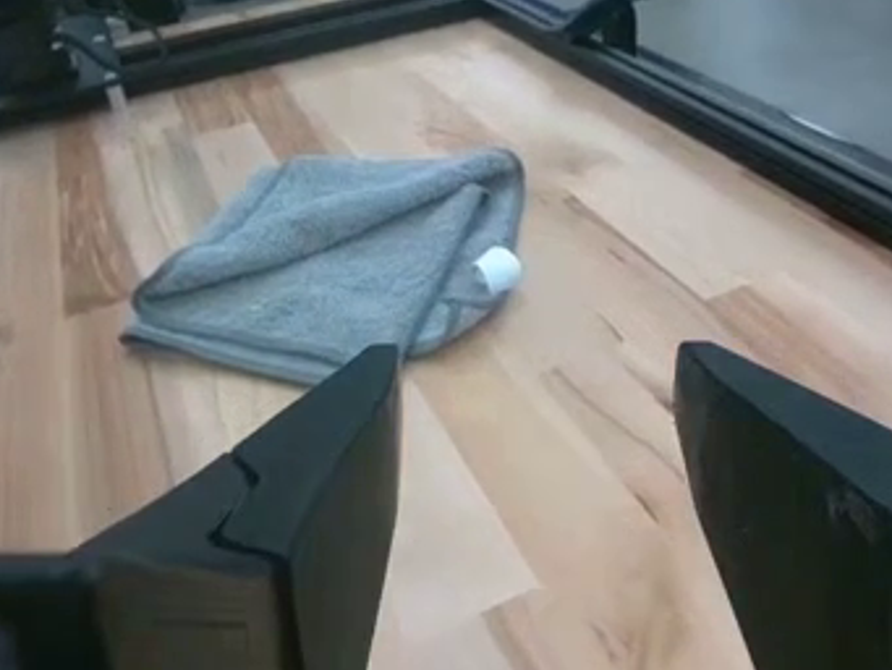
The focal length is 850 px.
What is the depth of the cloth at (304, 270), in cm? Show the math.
Physical span ≈ 14.8 cm
Opposite edges: (147, 277), (469, 263)
Span in the image = √((469 − 147)² + (277 − 263)²) = 322 px
Depth = focal length × physical span ÷ span in the image = 850 × 14.8 ÷ 322 = 39.1 cm
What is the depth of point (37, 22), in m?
0.623
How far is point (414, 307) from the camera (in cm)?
37.4
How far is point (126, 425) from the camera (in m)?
0.339
